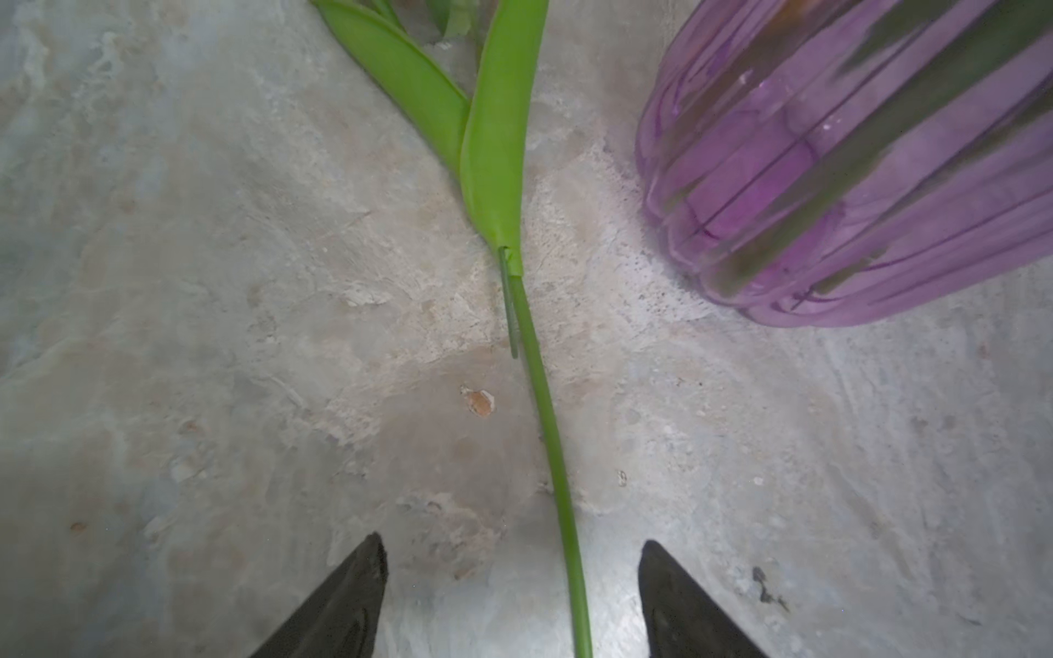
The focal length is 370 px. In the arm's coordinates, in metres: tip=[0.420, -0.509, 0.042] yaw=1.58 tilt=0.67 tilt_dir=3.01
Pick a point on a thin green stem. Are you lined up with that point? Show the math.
Thin green stem: at (532, 350)
Spot straight below the gripper: (506, 522)
Gap right in the picture ≈ 0.007 m
Gap up in the picture ≈ 0.051 m
Picture right, in the arm's axes = (cos(yaw), sin(yaw)) = (cos(1.58), sin(1.58)) = (-0.009, 1.000)
Picture up, in the arm's axes = (-sin(yaw), cos(yaw)) = (-1.000, -0.009)
Move = gap right * picture right + gap up * picture up = 0.007 * (-0.009, 1.000) + 0.051 * (-1.000, -0.009) = (-0.051, 0.007) m
Goal = tip + move = (0.420, -0.509) + (-0.051, 0.007) = (0.369, -0.502) m
Distance to move = sqrt((-0.051)^2 + 0.007^2) = 0.051 m
Lined up (within 0.02 m)? 0.051 >= 0.02, so no
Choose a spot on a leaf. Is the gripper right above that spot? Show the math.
Leaf: at (407, 74)
Spot straight below the gripper: (506, 522)
Gap right in the picture ≈ -0.036 m
Gap up in the picture ≈ 0.137 m
Picture right, in the arm's axes = (cos(yaw), sin(yaw)) = (cos(1.58), sin(1.58)) = (-0.009, 1.000)
Picture up, in the arm's axes = (-sin(yaw), cos(yaw)) = (-1.000, -0.009)
Move = gap right * picture right + gap up * picture up = -0.036 * (-0.009, 1.000) + 0.137 * (-1.000, -0.009) = (-0.137, -0.037) m
Goal = tip + move = (0.420, -0.509) + (-0.137, -0.037) = (0.283, -0.546) m
Distance to move = sqrt((-0.137)^2 + (-0.037)^2) = 0.142 m
Lined up (within 0.02 m)? 0.142 >= 0.02, so no
